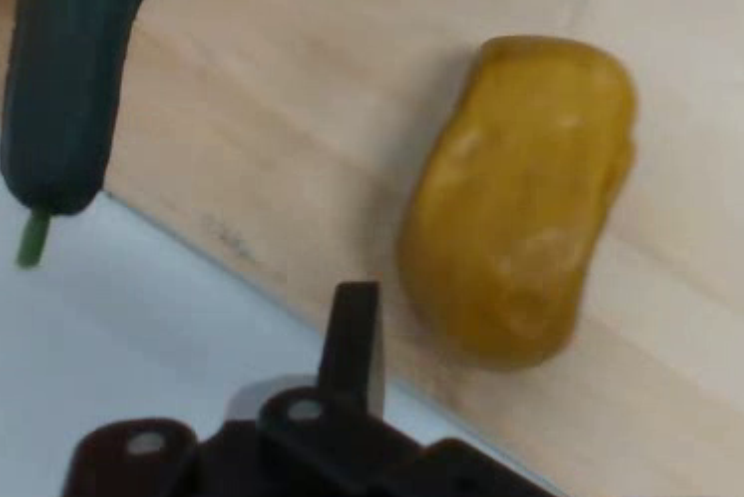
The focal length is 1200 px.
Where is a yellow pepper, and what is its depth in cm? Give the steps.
Pixel: (519, 194)
Edge pixels: (460, 352), (570, 41)
Apparent span = sqrt((570 - 460)**2 + (352 - 41)**2) = 330 px
True span ~ 8.9 cm
Depth = focal length * true span / apparent span = 1200 * 8.9 / 330 = 32.4 cm
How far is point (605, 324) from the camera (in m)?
0.351
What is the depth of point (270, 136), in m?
0.359
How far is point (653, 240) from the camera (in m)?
0.358
